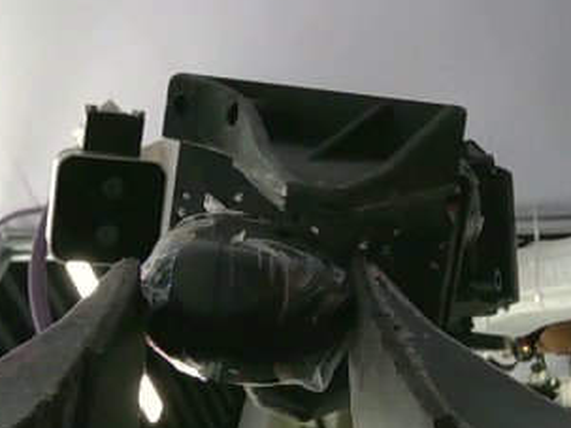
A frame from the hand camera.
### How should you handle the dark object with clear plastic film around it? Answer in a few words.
Grip gently, avoid tearing the film

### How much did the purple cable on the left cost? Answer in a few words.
Can't tell from the photo

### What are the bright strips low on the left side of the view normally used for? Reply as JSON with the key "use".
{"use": "lighting a room"}

### How far is the spot @ (238,313) from the point at (528,268)?
Looks like 43.3 cm.

